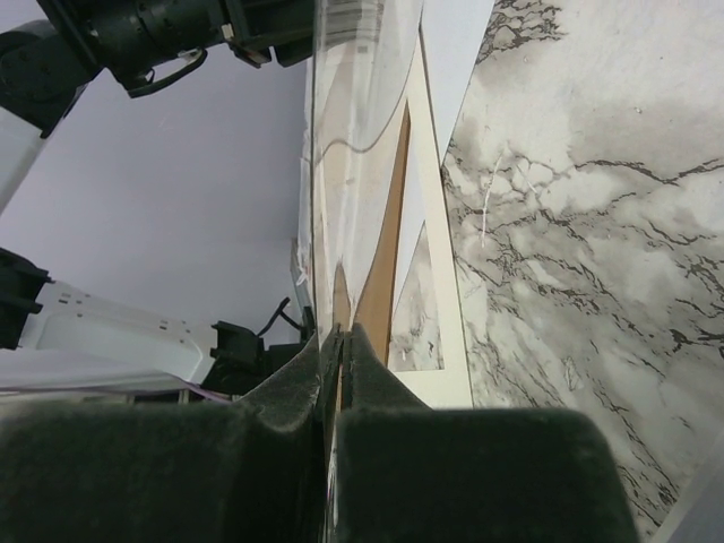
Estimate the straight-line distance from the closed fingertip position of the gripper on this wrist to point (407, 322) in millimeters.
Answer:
151

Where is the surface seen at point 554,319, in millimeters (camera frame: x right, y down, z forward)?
(68, 16, 159)

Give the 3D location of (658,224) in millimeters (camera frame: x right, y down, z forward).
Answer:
(79, -14, 118)

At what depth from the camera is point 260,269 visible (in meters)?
0.858

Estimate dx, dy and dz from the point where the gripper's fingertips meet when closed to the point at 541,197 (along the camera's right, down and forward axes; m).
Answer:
(0.071, -0.048, 0.015)

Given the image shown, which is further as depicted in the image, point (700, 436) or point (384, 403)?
point (700, 436)

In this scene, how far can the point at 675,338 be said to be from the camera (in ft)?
0.377

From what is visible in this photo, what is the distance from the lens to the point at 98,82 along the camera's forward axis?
630mm

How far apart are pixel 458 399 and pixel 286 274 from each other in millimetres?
682

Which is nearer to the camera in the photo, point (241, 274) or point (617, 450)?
point (617, 450)

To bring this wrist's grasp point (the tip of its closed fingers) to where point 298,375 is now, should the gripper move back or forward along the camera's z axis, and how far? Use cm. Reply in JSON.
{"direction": "back", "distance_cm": 5.2}

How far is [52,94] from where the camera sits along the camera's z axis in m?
0.336

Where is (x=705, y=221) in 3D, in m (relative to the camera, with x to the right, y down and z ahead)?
(0.083, -0.013, 0.107)

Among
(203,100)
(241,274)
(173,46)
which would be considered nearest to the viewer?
(173,46)

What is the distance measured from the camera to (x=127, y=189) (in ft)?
2.354

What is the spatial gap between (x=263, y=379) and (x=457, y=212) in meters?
0.420

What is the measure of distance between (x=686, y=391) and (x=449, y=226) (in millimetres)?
138

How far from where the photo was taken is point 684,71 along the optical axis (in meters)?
0.110

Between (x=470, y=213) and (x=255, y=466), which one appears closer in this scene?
(x=255, y=466)

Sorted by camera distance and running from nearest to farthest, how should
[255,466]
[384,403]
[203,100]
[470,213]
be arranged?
[255,466] < [384,403] < [470,213] < [203,100]

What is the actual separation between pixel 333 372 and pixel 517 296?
107 millimetres

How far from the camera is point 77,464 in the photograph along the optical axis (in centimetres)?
3.2

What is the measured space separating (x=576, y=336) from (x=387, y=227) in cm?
18.9

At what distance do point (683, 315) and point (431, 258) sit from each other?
0.150 metres

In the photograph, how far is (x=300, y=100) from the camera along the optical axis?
27.69 inches

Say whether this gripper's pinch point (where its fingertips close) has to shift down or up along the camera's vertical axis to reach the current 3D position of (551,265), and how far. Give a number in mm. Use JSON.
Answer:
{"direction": "up", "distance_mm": 23}

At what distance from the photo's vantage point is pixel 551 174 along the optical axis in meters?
0.158
